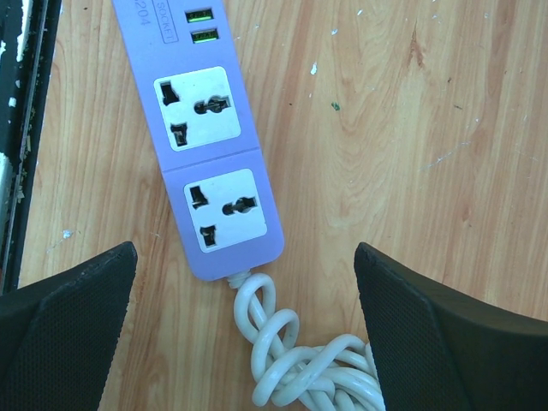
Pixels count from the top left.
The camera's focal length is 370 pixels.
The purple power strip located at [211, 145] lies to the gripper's left.
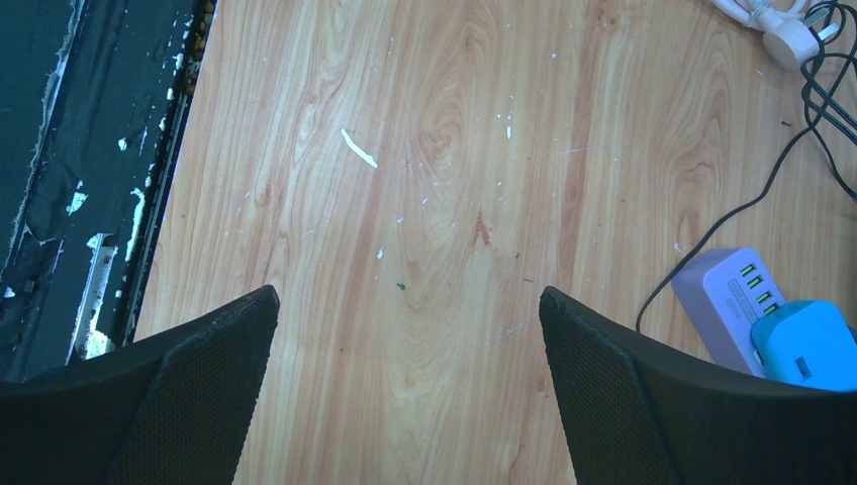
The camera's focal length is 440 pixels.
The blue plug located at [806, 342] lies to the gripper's right.
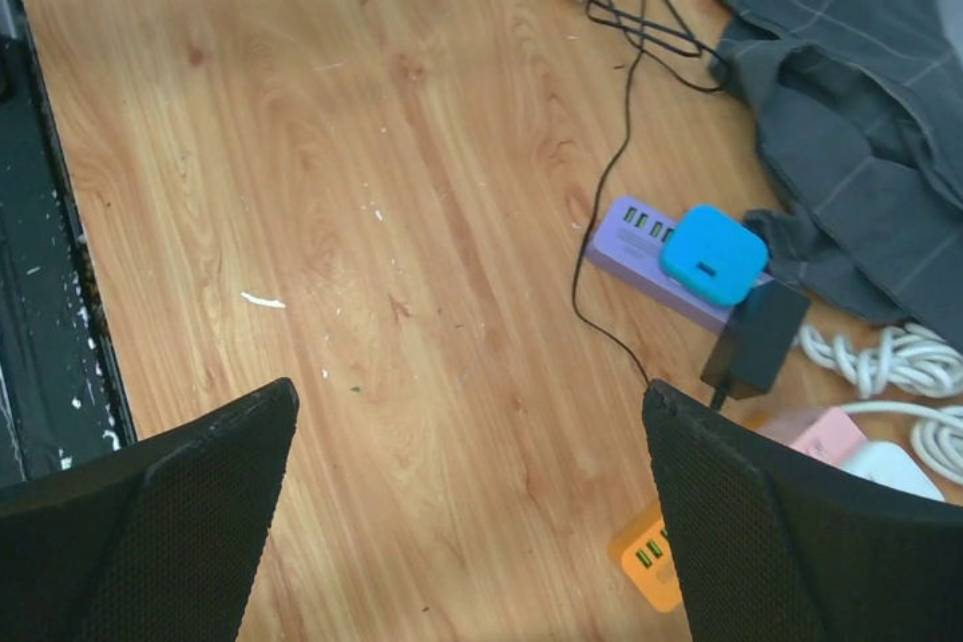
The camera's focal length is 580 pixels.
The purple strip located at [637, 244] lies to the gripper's right.
